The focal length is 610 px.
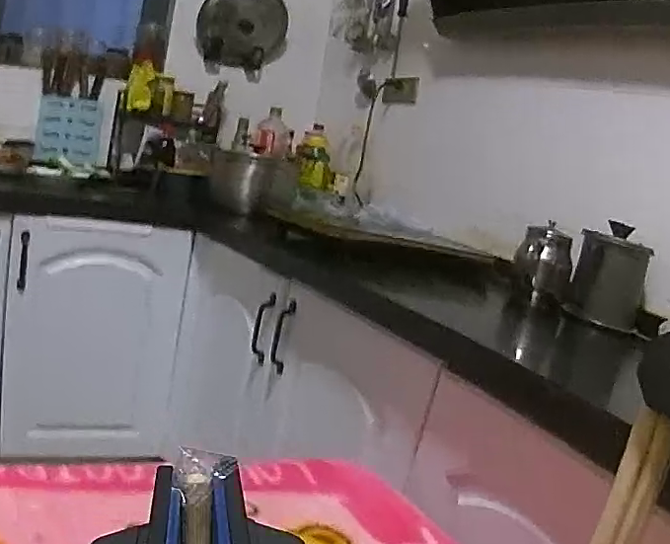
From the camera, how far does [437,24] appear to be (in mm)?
1436

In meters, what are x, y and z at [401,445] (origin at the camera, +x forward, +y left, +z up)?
(0.727, -0.086, -0.209)

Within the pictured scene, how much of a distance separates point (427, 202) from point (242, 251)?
593mm

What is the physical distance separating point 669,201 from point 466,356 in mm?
646

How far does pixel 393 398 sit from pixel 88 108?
136.6 centimetres

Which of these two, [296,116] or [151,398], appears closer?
[151,398]

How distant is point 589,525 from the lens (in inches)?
19.23

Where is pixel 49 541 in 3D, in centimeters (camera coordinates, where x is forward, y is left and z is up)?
(39.2, 21.0, -20.5)

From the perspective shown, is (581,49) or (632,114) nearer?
(632,114)

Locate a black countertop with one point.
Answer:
(483, 308)

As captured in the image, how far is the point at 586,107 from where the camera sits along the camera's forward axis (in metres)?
1.165

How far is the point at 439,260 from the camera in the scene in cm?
113.7

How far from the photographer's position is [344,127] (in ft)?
6.099

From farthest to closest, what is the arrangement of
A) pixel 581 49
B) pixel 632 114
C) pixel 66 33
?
pixel 66 33
pixel 581 49
pixel 632 114

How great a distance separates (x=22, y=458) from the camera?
1.266 m

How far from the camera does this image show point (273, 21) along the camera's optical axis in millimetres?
1850

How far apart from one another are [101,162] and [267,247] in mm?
892

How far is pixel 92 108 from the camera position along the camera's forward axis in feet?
5.464
